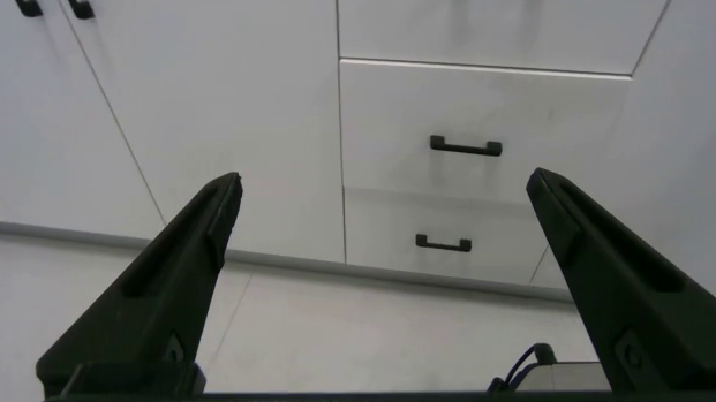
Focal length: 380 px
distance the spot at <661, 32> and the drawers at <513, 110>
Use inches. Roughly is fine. about 7 in
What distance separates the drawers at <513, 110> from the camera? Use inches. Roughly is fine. about 20 in
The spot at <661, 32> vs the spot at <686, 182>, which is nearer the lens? the spot at <661, 32>
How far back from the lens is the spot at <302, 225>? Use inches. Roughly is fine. about 28 in
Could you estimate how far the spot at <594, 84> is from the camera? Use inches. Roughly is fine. about 18 in
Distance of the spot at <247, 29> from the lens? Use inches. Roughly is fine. about 20 in
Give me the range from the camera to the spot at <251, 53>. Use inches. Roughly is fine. about 20 in
